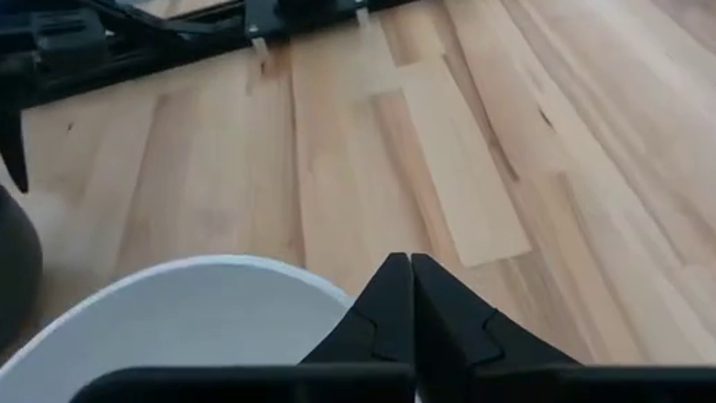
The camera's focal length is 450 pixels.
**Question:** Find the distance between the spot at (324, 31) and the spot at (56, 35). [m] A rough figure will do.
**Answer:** I'd say 0.26 m.

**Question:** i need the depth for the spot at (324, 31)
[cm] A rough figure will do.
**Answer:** About 46 cm from the camera.

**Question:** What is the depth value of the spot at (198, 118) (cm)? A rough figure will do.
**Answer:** 41 cm, roughly.

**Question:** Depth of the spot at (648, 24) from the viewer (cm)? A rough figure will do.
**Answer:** The depth is 36 cm.

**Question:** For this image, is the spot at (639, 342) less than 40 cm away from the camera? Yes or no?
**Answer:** Yes.

